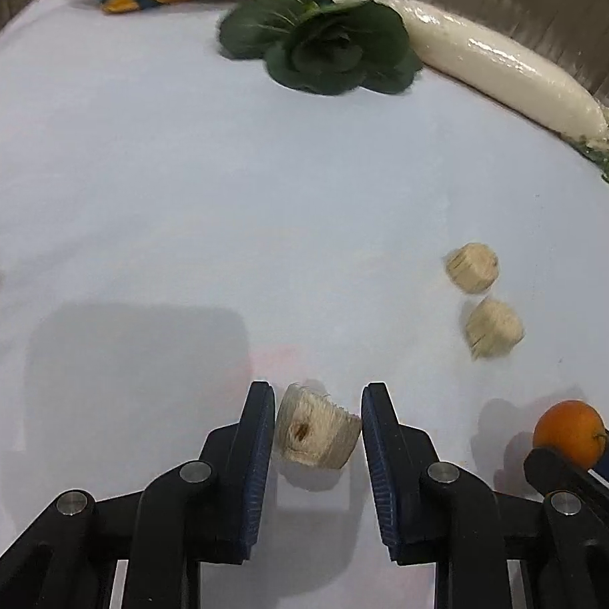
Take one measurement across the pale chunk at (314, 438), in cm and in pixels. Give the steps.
Actual size ≈ 2.4 cm
Opposite edges: (307, 467), (326, 392)
Size in pixels = sqrt((326 - 307)^2 + (467 - 392)^2) = 77 px
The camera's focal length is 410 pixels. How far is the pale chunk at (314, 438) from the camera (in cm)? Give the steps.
Depth = focal length * actual size / size in pixels = 410 * 2.4 / 77 = 12.8 cm
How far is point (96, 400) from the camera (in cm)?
14.2
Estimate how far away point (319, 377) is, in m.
0.172
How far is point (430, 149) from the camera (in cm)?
27.8
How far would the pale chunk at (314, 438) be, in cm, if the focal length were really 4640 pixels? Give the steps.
Depth = focal length * actual size / size in pixels = 4640 * 2.4 / 77 = 144.6 cm
